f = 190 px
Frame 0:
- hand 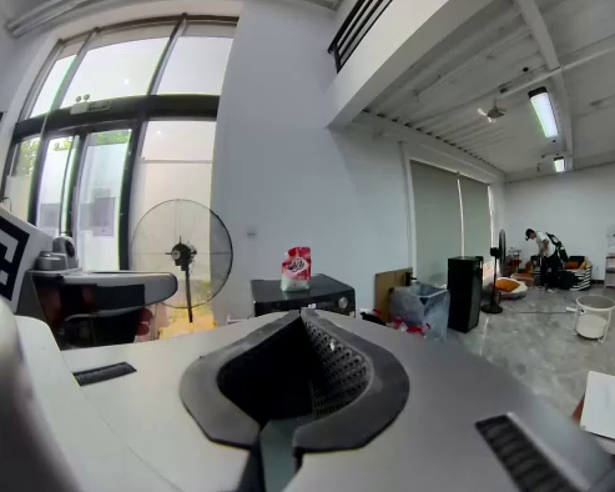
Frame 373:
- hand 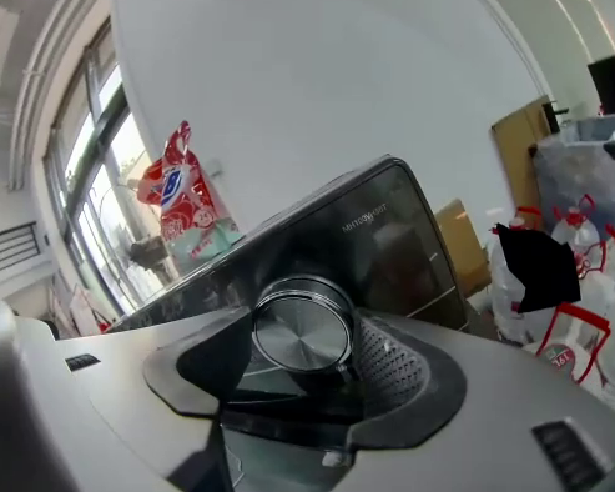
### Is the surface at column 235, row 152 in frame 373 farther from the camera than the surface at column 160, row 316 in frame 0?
No

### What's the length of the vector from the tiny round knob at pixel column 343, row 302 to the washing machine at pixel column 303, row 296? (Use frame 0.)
About 0.24 meters

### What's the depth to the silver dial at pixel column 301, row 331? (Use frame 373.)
About 0.12 meters

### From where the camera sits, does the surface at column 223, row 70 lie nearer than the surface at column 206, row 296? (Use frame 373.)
No

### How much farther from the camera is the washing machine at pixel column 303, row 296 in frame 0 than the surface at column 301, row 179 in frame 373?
0.21 meters

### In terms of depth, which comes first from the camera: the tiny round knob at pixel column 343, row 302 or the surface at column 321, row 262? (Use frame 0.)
The tiny round knob at pixel column 343, row 302

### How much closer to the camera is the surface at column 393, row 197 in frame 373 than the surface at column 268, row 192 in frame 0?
1.57 meters

